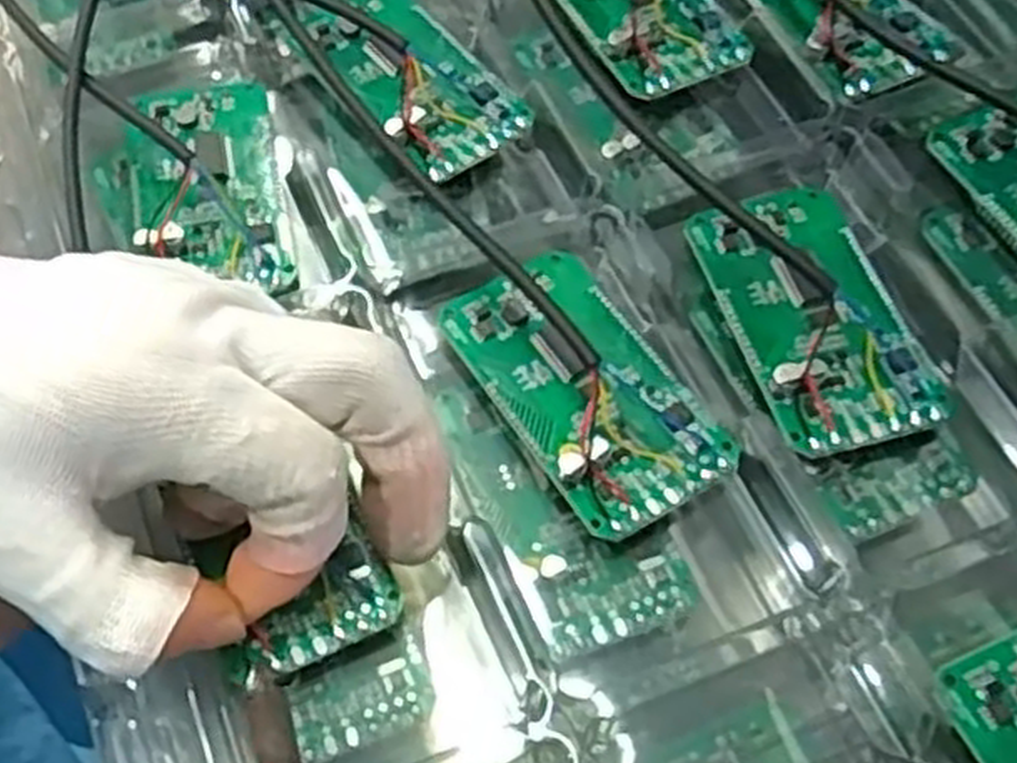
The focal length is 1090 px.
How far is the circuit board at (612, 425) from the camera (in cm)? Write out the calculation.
Endpoints: (492, 280), (670, 513)
Physical size ≈ 7.0 cm
Apparent size = √((670 − 492)² + (513 − 280)²) = 293 px
Depth = focal length × physical size ÷ apparent size = 1090 × 7.0 ÷ 293 = 26.0 cm
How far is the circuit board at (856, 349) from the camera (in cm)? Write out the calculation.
Endpoints: (755, 196), (885, 442)
Physical size ≈ 6.9 cm
Apparent size = √((885 − 755)² + (442 − 196)²) = 278 px
Depth = focal length × physical size ÷ apparent size = 1090 × 6.9 ÷ 278 = 27.1 cm
